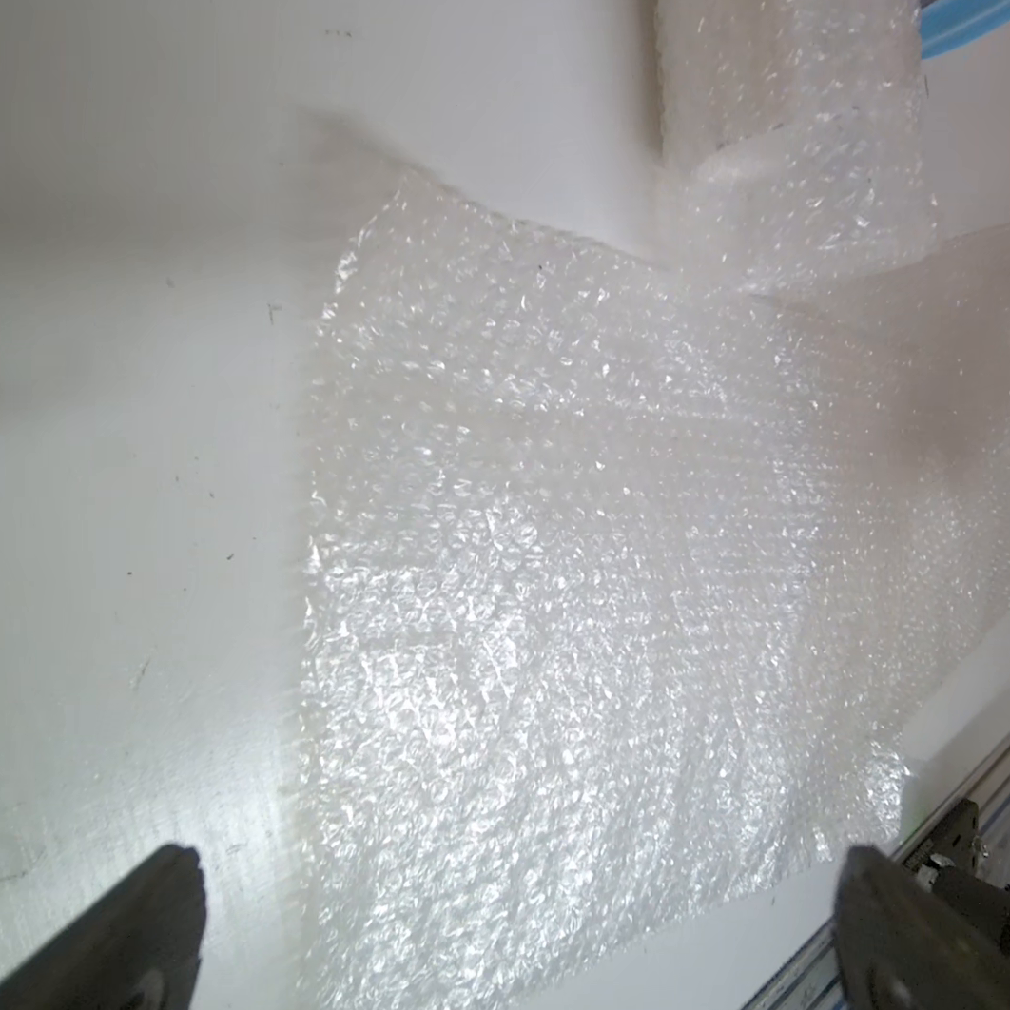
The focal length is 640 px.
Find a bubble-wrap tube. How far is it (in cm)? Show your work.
Position in the image: (798, 201)
Edges: (663, 126), (920, 117)
Size in the image = sqrt((920 - 663)^2 + (126 - 117)^2) = 257 px
Physical size: about 9.9 cm
Distance = focal length * physical size / size in the image = 640 * 9.9 / 257 = 24.7 cm
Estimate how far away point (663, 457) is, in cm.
29.8
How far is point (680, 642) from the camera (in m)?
0.315
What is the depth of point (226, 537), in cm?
19.5
